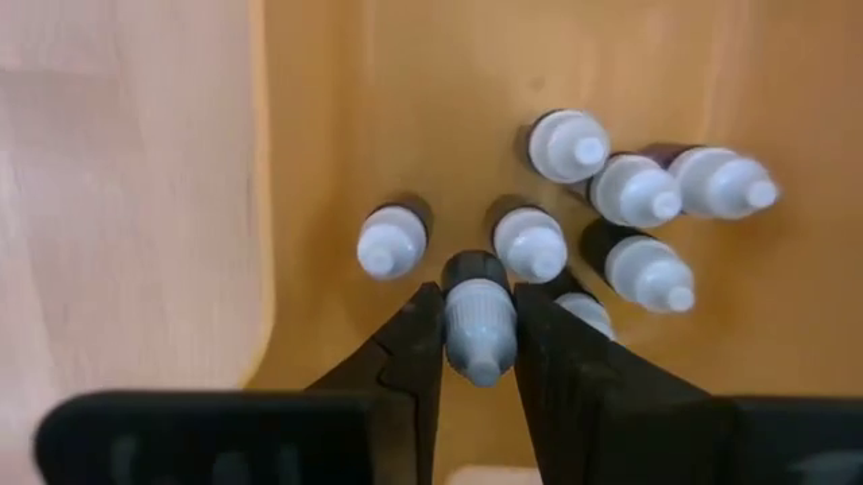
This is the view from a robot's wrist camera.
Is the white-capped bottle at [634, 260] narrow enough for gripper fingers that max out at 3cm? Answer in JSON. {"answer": true}
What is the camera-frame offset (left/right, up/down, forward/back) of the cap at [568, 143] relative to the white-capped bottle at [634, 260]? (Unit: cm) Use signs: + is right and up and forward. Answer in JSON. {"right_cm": -2.1, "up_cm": 2.7, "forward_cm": -1.2}
